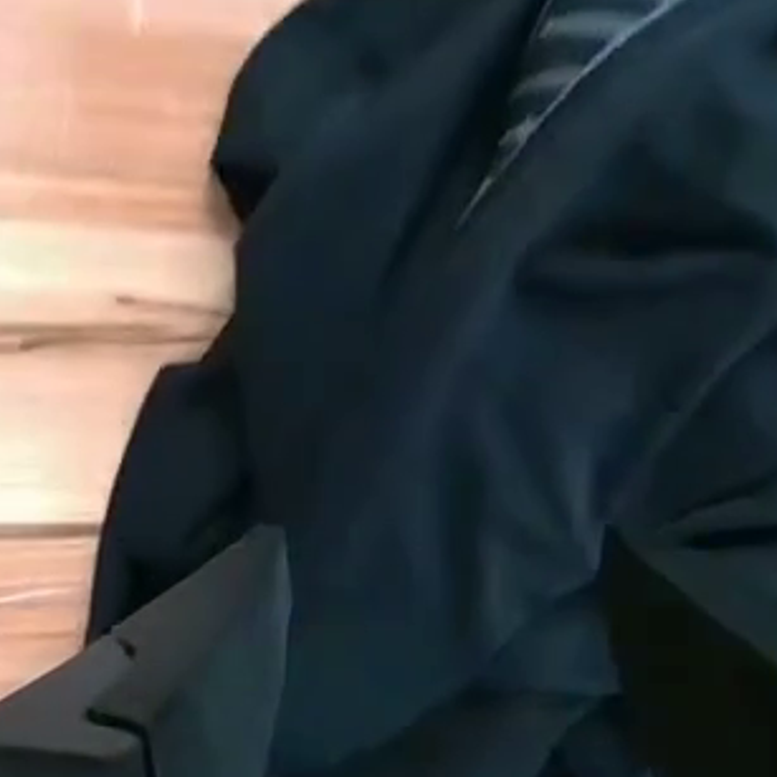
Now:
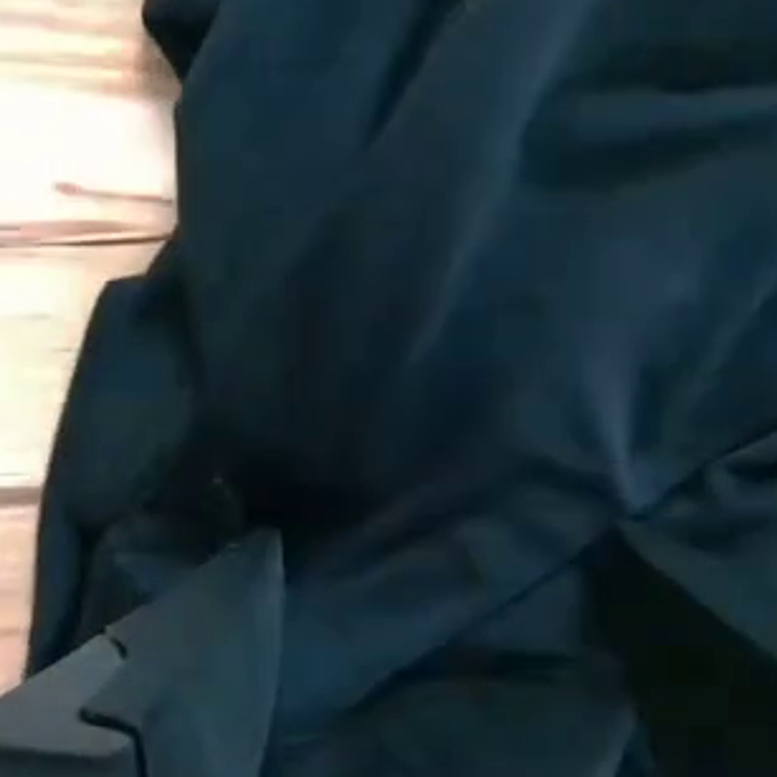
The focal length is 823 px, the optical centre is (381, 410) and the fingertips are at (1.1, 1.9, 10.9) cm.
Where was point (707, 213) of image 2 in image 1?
[651, 345]
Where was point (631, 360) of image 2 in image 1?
[590, 452]
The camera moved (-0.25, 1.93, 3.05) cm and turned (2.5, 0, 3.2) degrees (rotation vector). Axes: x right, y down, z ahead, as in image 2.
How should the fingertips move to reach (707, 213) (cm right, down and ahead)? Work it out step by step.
Match in image 1: (651, 345)
Lens distortion: small
Without the rotation = (651, 345) rotated by (-2.5, 0, -3.2) degrees = (647, 366)
Parallax in y = 366 − 213 = 153 px
Pixels from centre = 366 − 410 = -44 px
Depth = (focal length × move down − pixels from centre × move ahead) ÷ parallax = (823 × 1.93 − (-44) × 3.05) ÷ 153 = (1588.39 − (-134.2)) ÷ 153 = 1722.59 ÷ 153 = 11.3 cm
Right of the camera = (x − centre x) × depth ÷ focal length = (707 − 381) × 11.3 ÷ 823 = 4.5 cm
Down from the camera = (y − centre y) × depth ÷ focal length = (213 − 410) × 11.3 ÷ 823 = -2.7 cm
From the fingertips = (right, down, depth) − fingertips = (4.5, -2.7, 11.3) − (1.1, 1.9, 10.9) = (3.4, -4.6, 0.4) cm
Between the fingers? no
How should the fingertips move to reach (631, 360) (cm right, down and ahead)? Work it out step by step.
Match in image 1: (590, 452)
Lens distortion: small
Without the rotation = (590, 452) rotated by (-2.5, 0, -3.2) degrees = (594, 476)
Parallax in y = 476 − 360 = 116 px
Pixels from centre = 476 − 410 = 66 px
Depth = (focal length × move down − pixels from centre × move ahead) ÷ parallax = (823 × 1.93 − 66 × 3.05) ÷ 116 = (1588.39 − 201.3) ÷ 116 = 1387.09 ÷ 116 = 12.0 cm
Right of the camera = (x − centre x) × depth ÷ focal length = (631 − 381) × 12.0 ÷ 823 = 3.6 cm
Down from the camera = (y − centre y) × depth ÷ focal length = (360 − 410) × 12.0 ÷ 823 = -0.7 cm
From the fingertips = (right, down, depth) − fingertips = (3.6, -0.7, 12.0) − (1.1, 1.9, 10.9) = (2.5, -2.6, 1.1) cm
Between the fingers? no
